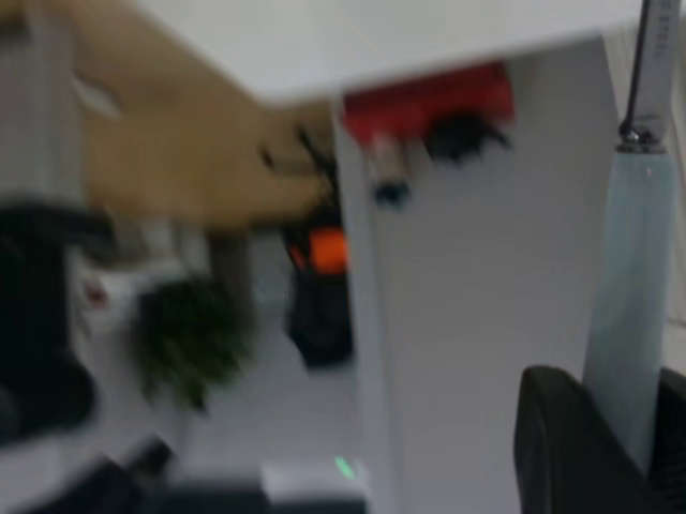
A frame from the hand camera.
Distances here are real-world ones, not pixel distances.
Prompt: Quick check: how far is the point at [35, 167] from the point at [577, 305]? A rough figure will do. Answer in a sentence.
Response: I get 2.0 meters.

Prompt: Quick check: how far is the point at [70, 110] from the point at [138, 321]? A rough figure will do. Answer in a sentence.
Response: I get 4.6 meters.

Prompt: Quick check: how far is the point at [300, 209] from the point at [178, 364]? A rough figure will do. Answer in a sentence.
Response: I get 2.3 meters.

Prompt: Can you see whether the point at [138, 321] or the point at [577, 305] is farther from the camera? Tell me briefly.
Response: The point at [138, 321], by depth.

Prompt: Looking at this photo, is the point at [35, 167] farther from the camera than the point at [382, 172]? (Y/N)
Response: Y

